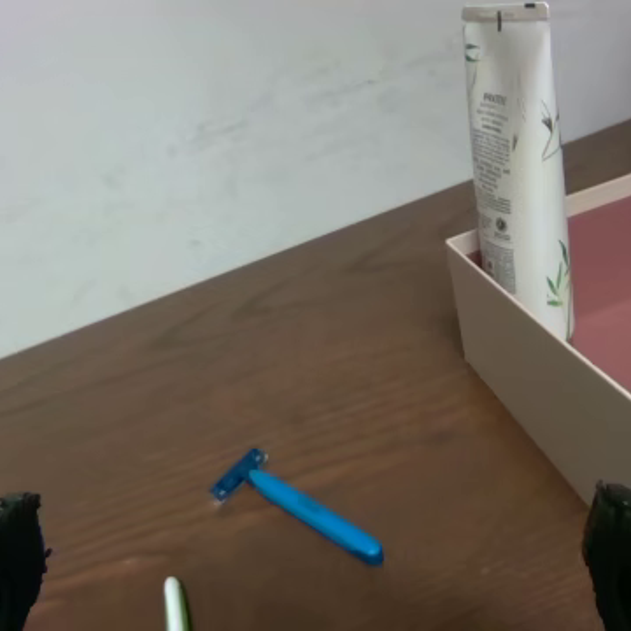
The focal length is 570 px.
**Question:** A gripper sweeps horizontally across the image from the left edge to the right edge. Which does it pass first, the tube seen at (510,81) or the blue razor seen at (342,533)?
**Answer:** The blue razor

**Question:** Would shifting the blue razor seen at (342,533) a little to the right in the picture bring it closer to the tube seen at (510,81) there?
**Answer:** Yes

